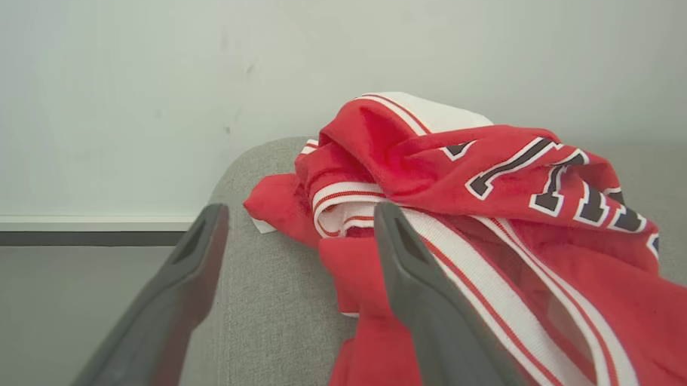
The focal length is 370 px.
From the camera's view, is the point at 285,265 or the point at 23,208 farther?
the point at 23,208

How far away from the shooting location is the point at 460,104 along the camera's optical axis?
0.562m

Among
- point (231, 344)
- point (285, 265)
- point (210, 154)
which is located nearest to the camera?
point (231, 344)

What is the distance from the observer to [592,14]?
19.81 inches

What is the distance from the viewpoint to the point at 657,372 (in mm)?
135

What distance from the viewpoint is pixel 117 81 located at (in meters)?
0.458

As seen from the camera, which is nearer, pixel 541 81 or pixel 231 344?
pixel 231 344

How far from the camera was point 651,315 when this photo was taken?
150 millimetres

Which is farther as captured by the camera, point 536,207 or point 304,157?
point 304,157

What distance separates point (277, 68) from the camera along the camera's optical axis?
1.588 feet

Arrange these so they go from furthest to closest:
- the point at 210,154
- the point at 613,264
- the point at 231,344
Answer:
the point at 210,154
the point at 231,344
the point at 613,264

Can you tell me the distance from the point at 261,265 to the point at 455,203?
0.149 m

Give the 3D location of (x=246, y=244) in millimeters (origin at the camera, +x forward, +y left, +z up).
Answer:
(284, 77, -41)

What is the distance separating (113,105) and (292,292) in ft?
1.345

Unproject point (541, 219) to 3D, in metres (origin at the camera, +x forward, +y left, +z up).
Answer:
(0.178, -0.092, -0.013)

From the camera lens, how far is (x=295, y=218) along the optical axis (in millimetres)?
246

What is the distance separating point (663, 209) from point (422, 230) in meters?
0.320

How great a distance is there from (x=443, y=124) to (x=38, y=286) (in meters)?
0.679

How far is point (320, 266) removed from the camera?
25.8 centimetres

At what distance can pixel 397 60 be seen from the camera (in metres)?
0.506

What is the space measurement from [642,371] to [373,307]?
0.102 meters

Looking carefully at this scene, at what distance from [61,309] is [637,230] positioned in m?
0.702

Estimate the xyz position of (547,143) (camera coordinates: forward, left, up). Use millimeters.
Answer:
(191, -101, 24)
